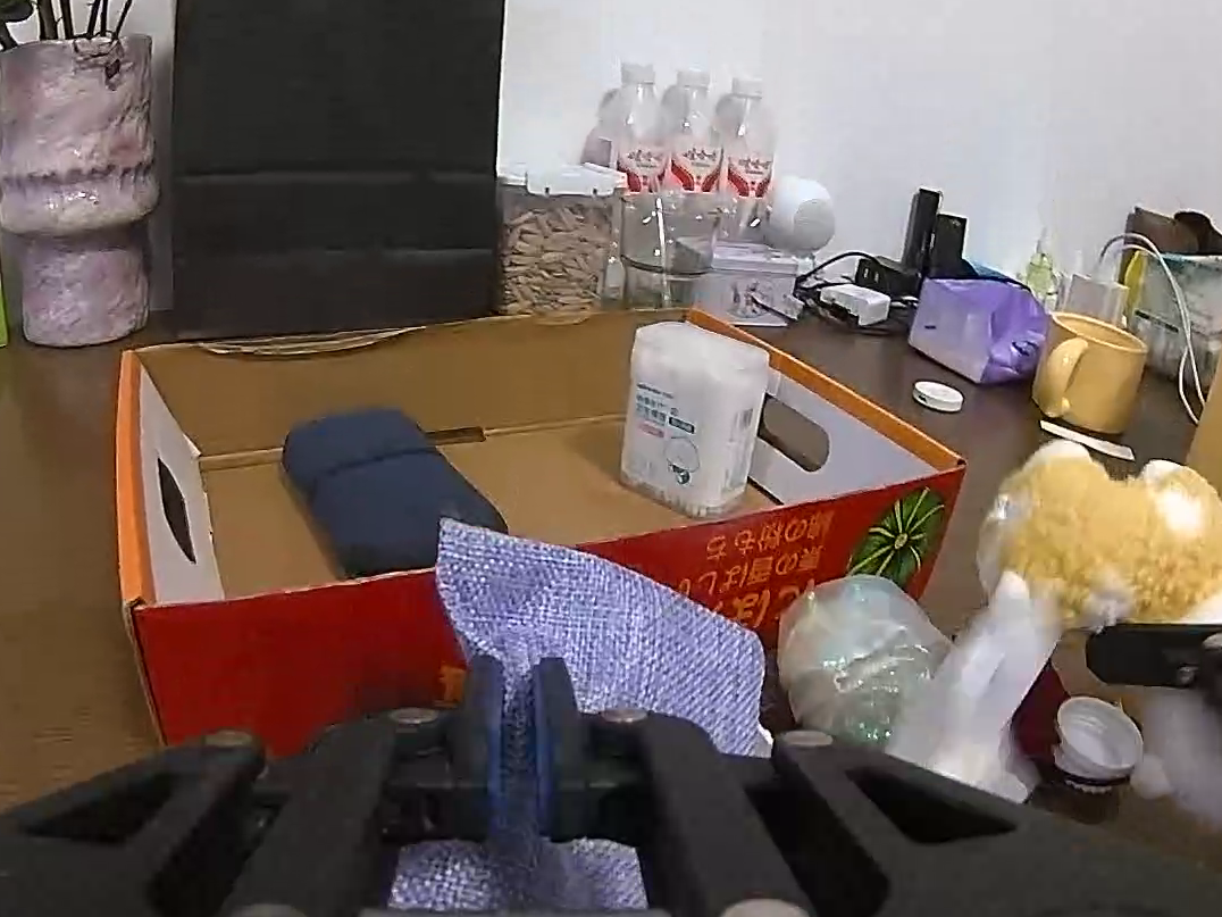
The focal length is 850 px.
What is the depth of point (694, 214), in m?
0.774
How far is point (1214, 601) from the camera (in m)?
0.190
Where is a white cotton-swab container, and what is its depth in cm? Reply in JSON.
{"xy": [693, 419], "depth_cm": 41.1}
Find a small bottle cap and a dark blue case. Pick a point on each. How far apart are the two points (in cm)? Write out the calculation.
Small bottle cap: pixel (1094, 738), depth ≈ 25.1 cm
Dark blue case: pixel (378, 493), depth ≈ 36.9 cm
Offset in the image plane ≈ 28.9 cm
Depth offset = 36.9 - 25.1 = 11.8 cm
Straight-line distance = √(offset in the image plane² + depth offset²) = √(28.9² + 11.8²) = 31.2 cm
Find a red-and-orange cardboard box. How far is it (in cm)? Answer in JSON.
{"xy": [299, 664], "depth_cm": 23.6}
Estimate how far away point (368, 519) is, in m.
0.355
